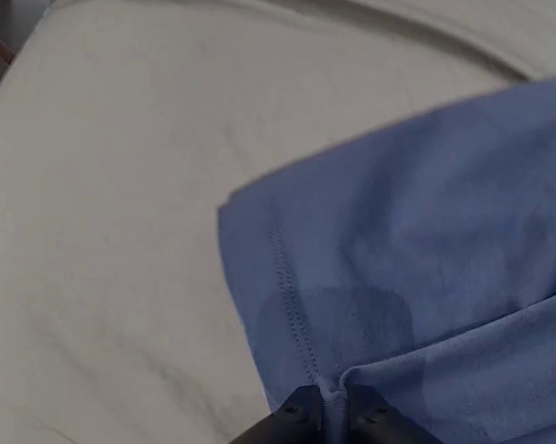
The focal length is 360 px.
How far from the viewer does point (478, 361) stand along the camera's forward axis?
10.7cm

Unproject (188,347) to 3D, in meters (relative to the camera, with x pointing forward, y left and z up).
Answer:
(0.171, 0.046, -0.061)

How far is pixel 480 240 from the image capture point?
12.5 cm

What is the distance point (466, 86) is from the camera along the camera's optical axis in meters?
0.172

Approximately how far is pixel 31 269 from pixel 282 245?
0.233 m

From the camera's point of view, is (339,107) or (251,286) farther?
(339,107)

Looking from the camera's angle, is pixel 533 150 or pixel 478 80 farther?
pixel 478 80

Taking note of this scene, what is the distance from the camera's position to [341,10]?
0.792ft

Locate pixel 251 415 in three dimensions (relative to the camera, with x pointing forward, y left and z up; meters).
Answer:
(0.144, 0.014, -0.083)

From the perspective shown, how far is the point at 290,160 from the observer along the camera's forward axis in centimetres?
19.5

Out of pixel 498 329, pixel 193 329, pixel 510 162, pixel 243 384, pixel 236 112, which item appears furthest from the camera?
pixel 236 112

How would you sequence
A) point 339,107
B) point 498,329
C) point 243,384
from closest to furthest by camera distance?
point 498,329
point 243,384
point 339,107

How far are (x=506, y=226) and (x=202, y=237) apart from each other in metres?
0.150

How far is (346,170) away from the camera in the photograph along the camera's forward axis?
6.27 inches

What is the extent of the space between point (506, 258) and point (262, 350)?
10.3 centimetres

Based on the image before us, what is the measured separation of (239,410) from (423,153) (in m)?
0.140

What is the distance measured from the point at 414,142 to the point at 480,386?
10.5 centimetres

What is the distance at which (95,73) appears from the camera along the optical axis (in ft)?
1.217

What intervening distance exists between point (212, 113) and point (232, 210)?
9.4cm

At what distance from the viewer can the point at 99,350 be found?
0.194 m

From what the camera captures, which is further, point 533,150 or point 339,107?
point 339,107

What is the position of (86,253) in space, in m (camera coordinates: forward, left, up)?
(0.235, 0.135, -0.021)

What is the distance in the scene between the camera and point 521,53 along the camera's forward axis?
167 mm
